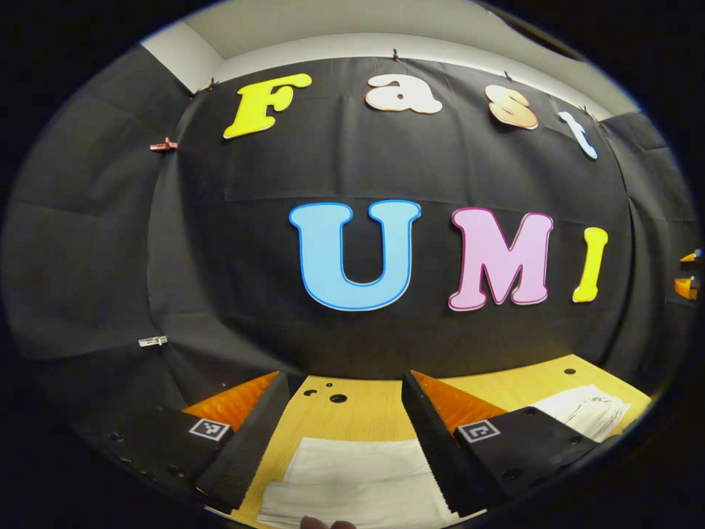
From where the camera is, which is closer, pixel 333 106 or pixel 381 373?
pixel 333 106

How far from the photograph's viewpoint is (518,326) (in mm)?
662

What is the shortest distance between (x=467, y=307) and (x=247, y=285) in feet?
2.21

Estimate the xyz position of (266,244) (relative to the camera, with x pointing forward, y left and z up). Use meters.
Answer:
(0.627, 0.240, 0.065)

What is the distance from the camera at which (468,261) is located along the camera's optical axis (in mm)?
612

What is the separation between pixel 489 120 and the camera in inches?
21.15

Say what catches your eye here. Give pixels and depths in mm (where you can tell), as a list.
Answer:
- wooden table (363,408): 585 mm
- black cloth wall (349,323): 688 mm
- trousers (584,410)

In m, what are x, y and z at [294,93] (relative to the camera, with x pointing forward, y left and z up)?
(0.548, 0.181, 0.626)

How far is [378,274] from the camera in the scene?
0.64 meters

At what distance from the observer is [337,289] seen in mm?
638

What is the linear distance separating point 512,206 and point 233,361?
110.4 cm

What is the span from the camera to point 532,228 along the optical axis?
23.03 inches

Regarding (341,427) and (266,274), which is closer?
(341,427)

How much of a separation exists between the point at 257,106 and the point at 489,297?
3.373ft

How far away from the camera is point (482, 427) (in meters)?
0.06

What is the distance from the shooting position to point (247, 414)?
7.9 cm

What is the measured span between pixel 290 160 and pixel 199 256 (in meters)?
0.44
